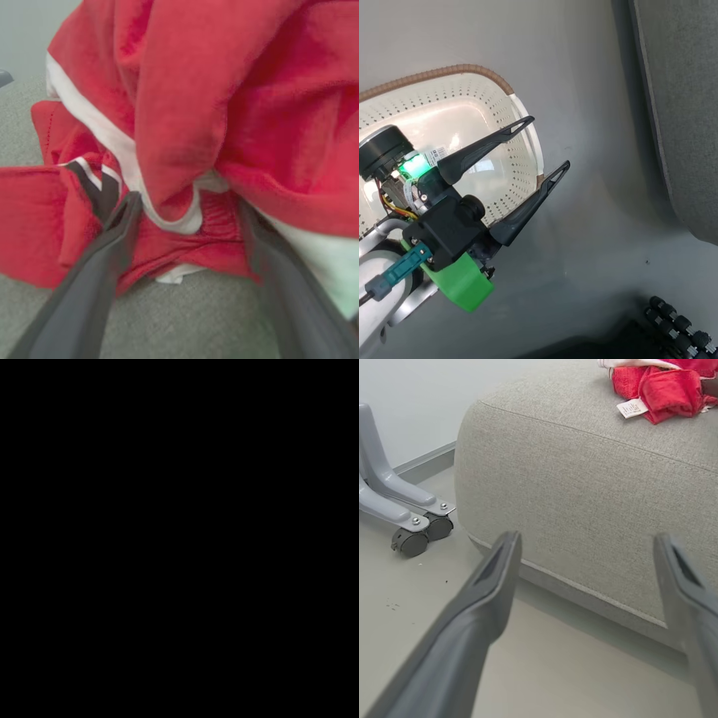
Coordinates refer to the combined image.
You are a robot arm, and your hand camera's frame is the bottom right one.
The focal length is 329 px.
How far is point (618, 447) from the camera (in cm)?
37.2
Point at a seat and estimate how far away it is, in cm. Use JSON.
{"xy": [658, 481], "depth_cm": 35.6}
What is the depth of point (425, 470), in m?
0.835
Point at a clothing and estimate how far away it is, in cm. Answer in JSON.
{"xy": [678, 360], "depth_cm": 39.8}
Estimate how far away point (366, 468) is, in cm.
66.4
